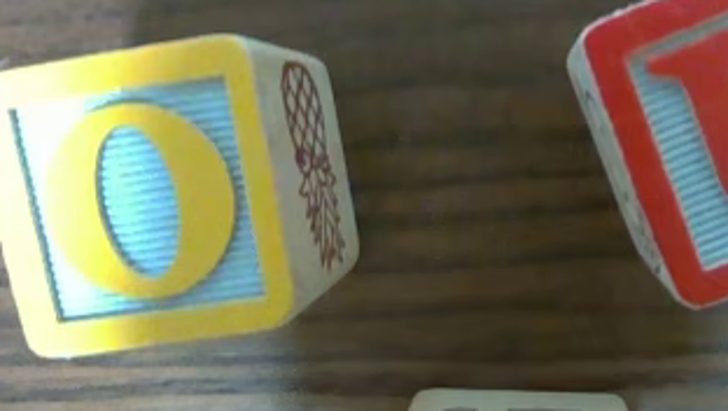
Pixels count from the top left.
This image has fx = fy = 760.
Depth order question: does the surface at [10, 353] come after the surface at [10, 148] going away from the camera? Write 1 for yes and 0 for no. 1
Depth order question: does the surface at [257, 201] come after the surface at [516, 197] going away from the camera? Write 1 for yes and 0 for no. 0
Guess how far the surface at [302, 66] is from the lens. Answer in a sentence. The distance between the camera and the surface at [302, 66] comes out to 9.3 cm.
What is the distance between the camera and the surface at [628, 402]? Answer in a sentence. In camera coordinates, the surface at [628, 402] has a depth of 10.2 cm.
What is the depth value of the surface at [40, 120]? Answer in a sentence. The estimated depth of the surface at [40, 120] from the camera is 8.2 cm.
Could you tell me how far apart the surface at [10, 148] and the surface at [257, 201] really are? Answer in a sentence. The segment joining the surface at [10, 148] and the surface at [257, 201] has a length of 2.5 cm.
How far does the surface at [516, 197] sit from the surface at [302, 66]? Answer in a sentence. distance from the surface at [302, 66] to the surface at [516, 197] is roughly 3.3 cm
